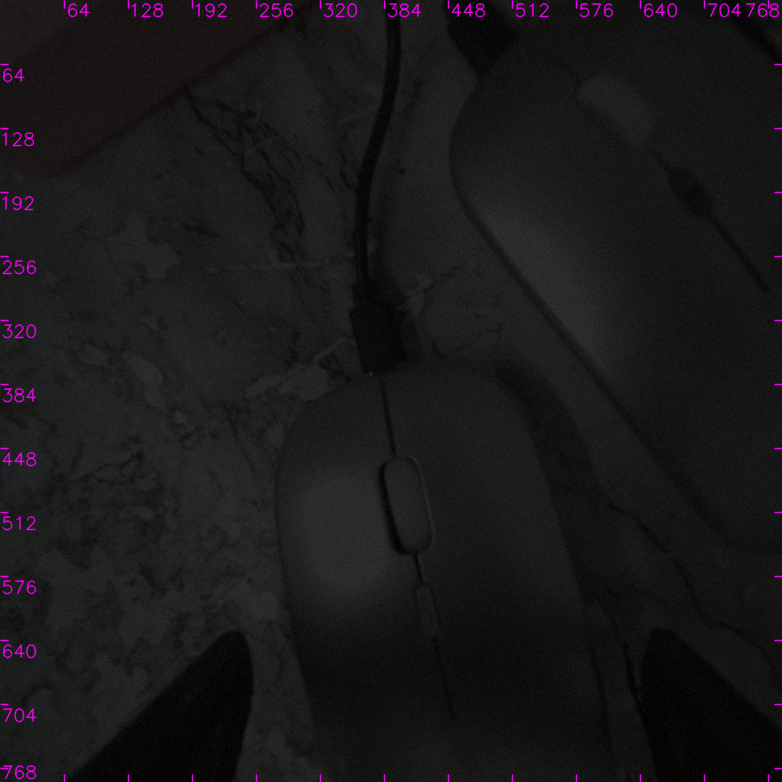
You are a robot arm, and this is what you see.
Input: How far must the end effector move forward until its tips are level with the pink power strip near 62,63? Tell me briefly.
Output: That'd be 3.6 cm.
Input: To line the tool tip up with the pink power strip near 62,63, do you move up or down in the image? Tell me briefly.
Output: It has to go up to point at the pink power strip near 62,63.
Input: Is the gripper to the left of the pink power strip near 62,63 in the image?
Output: nope
